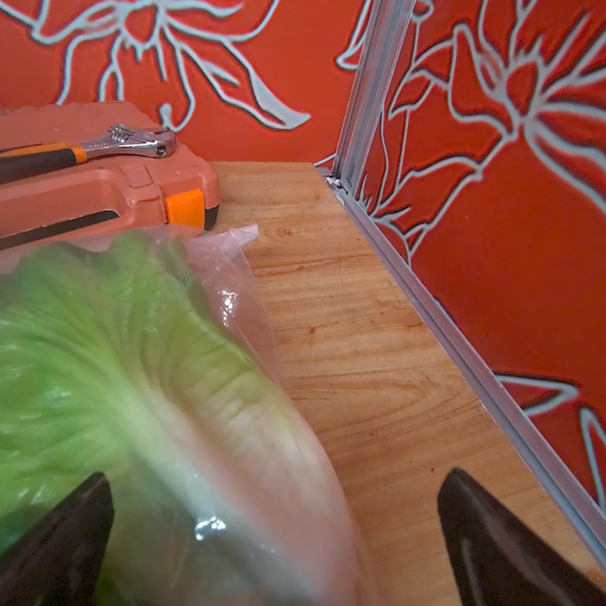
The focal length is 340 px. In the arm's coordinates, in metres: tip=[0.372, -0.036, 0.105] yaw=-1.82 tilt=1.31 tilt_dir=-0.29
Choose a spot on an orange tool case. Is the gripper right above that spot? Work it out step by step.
Orange tool case: at (118, 192)
Spot straight below the gripper: (251, 572)
Gap right in the picture: about -0.124 m
Gap up in the picture: about 0.216 m
Picture right, in the arm's axes = (cos(yaw), sin(yaw)) = (cos(-1.82), sin(-1.82)) = (-0.247, -0.969)
Picture up, in the arm's axes = (-sin(yaw), cos(yaw)) = (0.969, -0.247)
Move = gap right * picture right + gap up * picture up = -0.124 * (-0.247, -0.969) + 0.216 * (0.969, -0.247) = (0.240, 0.067) m
New position = tip + move = (0.372, -0.036) + (0.240, 0.067) = (0.612, 0.031) m
Distance to move = sqrt(0.240^2 + 0.067^2) = 0.249 m
Lined up (within 0.02 m)? 0.249 >= 0.02, so no
